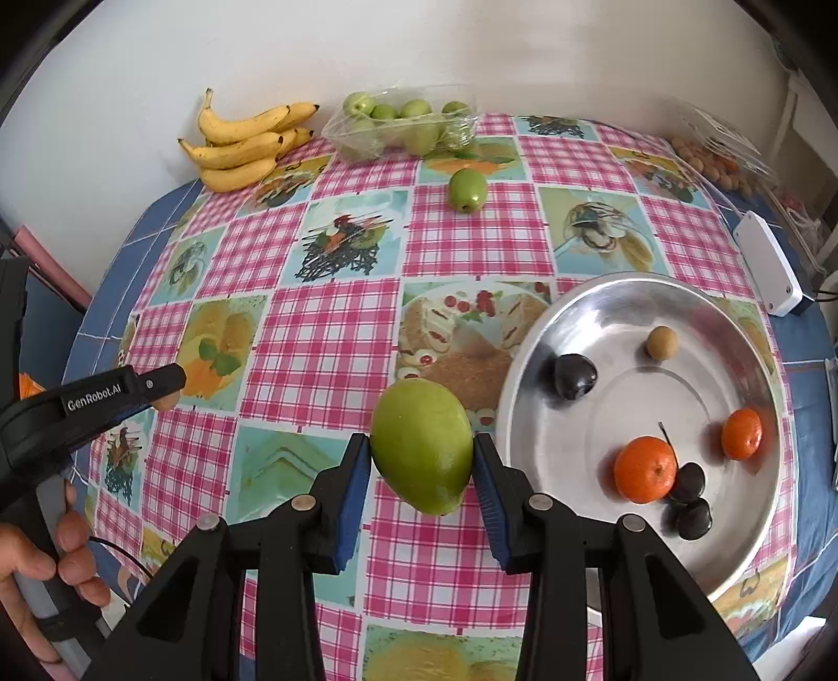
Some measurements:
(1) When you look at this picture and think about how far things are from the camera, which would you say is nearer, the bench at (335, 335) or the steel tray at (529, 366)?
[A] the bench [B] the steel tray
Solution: [B] the steel tray
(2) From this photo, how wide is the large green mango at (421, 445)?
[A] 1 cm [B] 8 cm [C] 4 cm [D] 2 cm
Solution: [C] 4 cm
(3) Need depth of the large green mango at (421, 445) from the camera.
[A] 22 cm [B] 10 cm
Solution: [B] 10 cm
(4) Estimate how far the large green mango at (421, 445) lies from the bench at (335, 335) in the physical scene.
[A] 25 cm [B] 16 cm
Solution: [B] 16 cm
